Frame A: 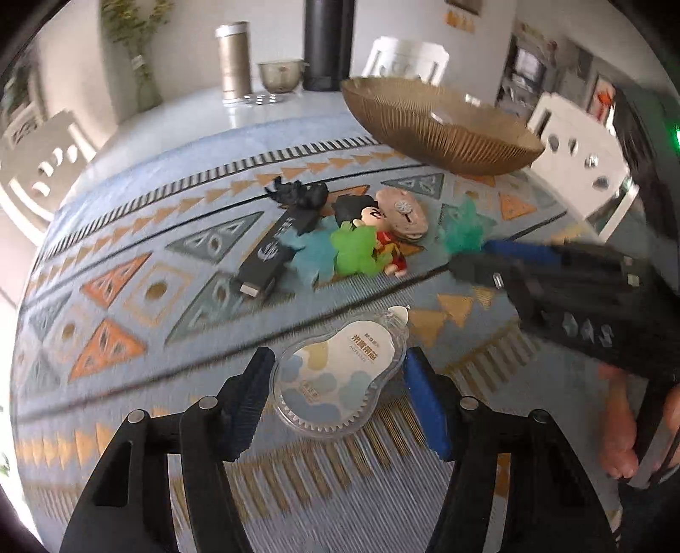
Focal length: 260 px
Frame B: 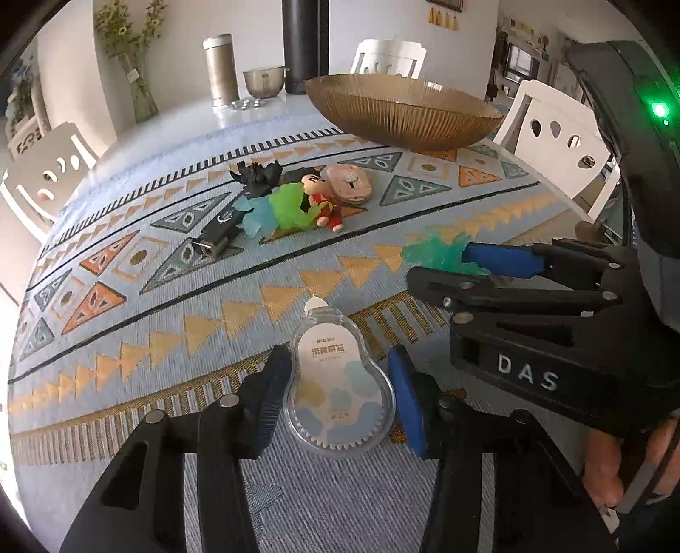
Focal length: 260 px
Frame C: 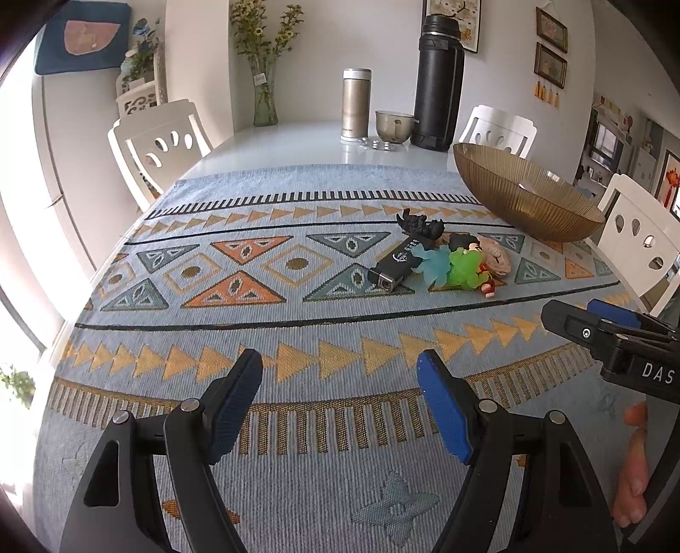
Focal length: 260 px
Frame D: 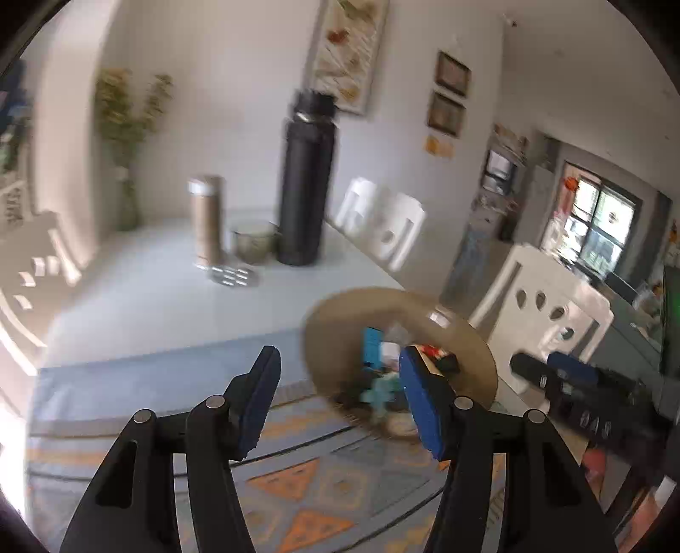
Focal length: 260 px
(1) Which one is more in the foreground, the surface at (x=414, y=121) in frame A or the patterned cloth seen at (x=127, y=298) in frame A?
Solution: patterned cloth seen at (x=127, y=298) in frame A
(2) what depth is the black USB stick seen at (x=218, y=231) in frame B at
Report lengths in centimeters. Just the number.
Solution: 17
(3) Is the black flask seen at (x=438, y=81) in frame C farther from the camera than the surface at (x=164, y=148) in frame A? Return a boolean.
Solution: True
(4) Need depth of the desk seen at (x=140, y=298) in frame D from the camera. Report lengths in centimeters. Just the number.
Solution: 40
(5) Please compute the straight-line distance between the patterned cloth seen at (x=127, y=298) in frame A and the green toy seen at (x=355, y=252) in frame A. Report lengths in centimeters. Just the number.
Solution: 16
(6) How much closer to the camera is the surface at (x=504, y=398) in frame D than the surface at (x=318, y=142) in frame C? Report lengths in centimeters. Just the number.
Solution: 22
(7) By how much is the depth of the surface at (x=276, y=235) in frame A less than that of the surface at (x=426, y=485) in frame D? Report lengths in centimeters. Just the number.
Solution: 5
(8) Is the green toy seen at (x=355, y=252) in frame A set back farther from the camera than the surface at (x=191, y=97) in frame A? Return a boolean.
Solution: False
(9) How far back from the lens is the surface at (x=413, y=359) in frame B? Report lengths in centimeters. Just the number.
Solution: 13
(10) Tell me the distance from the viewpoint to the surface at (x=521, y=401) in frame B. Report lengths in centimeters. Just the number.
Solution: 11
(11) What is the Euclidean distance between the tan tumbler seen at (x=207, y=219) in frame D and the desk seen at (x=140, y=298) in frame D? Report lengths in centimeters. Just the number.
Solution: 21
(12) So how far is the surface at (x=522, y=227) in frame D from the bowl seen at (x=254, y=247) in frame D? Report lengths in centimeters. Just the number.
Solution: 523
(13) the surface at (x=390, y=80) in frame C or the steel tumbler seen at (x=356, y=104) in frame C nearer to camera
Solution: steel tumbler seen at (x=356, y=104) in frame C
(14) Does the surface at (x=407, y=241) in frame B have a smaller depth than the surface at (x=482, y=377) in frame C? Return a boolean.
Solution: False
